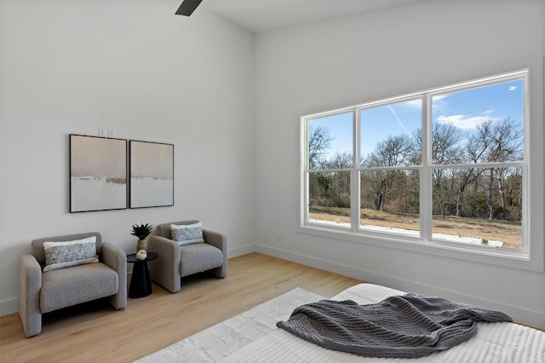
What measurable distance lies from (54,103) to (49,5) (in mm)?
1098

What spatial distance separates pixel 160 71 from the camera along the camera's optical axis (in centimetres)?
404

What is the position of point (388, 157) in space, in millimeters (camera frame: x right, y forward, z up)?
(1603, 3760, 335)

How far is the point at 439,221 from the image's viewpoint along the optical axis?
3291 millimetres

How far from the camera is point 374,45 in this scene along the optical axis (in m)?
3.70

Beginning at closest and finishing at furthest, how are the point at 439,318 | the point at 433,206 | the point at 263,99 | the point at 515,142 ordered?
the point at 439,318
the point at 515,142
the point at 433,206
the point at 263,99

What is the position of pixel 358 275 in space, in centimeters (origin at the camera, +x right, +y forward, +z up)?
(120, 383, -132)

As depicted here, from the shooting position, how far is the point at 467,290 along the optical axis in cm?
296

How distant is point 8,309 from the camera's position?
2.85 m

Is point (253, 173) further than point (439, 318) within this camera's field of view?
Yes

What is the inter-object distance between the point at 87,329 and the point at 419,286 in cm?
358

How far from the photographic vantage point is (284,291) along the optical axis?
341cm

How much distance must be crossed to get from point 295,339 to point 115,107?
3.57 meters

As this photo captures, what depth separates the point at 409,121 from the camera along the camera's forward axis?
356 centimetres

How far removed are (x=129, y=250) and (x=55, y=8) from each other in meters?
3.04

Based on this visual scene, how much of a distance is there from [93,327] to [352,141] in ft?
12.6

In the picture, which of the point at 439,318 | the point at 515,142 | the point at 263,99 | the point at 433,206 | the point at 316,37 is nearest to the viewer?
the point at 439,318

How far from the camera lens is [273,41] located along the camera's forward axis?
16.3 ft

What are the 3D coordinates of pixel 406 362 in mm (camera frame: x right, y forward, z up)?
(630, 1280, -850)

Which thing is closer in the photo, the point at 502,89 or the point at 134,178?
the point at 502,89

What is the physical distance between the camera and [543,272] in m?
2.55

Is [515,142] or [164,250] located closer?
[515,142]

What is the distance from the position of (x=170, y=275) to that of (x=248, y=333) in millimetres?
1380
